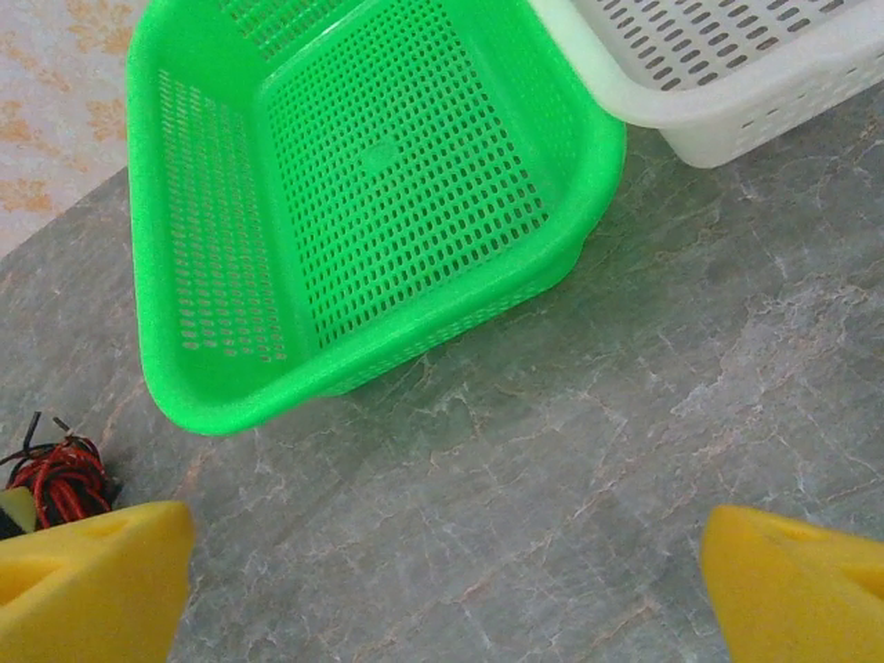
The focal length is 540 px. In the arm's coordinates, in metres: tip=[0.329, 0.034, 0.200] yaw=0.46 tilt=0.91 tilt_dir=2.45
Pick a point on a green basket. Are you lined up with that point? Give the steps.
Green basket: pixel (363, 176)
Where the gripper would land if lowered vertically: (635, 525)
Gap right in the picture ≈ -0.155 m
Gap up in the picture ≈ 0.232 m
Picture right, in the arm's axes = (cos(yaw), sin(yaw)) = (cos(0.46), sin(0.46)) = (0.896, 0.444)
Picture up, in the arm's axes = (-sin(yaw), cos(yaw)) = (-0.444, 0.896)
Move = gap right × picture right + gap up × picture up = -0.155 × (0.896, 0.444) + 0.232 × (-0.444, 0.896) = (-0.242, 0.139) m
Goal = tip + move = (0.329, 0.034) + (-0.242, 0.139) = (0.087, 0.173) m
Length of the move = √((-0.242)² + 0.139²) = 0.279 m
Lined up (within 0.02 m)? 0.279 ≥ 0.02, so no
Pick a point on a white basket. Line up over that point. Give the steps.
White basket: pixel (720, 82)
Where the gripper would land if lowered vertically: (635, 525)
Gap right in the picture ≈ 0.063 m
Gap up in the picture ≈ 0.140 m
Picture right, in the arm's axes = (cos(yaw), sin(yaw)) = (cos(0.46), sin(0.46)) = (0.896, 0.444)
Picture up, in the arm's axes = (-sin(yaw), cos(yaw)) = (-0.444, 0.896)
Move = gap right × picture right + gap up × picture up = 0.063 × (0.896, 0.444) + 0.140 × (-0.444, 0.896) = (-0.006, 0.153) m
Goal = tip + move = (0.329, 0.034) + (-0.006, 0.153) = (0.323, 0.187) m
Length of the move = √((-0.006)² + 0.153²) = 0.153 m
Lined up before moving (within 0.02 m)? 0.153 ≥ 0.02, so no
